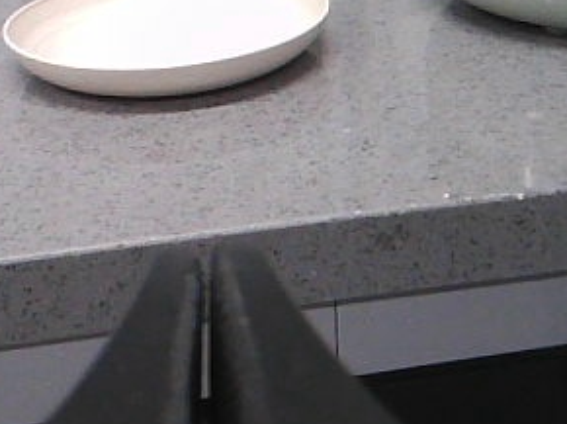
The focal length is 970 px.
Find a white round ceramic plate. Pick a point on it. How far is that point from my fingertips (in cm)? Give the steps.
Where the fingertips would meet: pixel (201, 315), depth ≈ 12.0 cm
White round ceramic plate: pixel (165, 32), depth ≈ 61.7 cm
Ahead = object depth - fingertip depth = 61.7 - 12.0 = 49.7 cm
Right of the fingertips ≈ -2.2 cm
Down from the fingertips ≈ -5.6 cm
Distance = sqrt(ahead^2 + right^2 + down^2) = sqrt(49.7^2 + (-2.2)^2 + (-5.6)^2) = 50.1 cm
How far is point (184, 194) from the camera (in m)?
0.421
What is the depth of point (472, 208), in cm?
39.7
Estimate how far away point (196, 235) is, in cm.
38.9
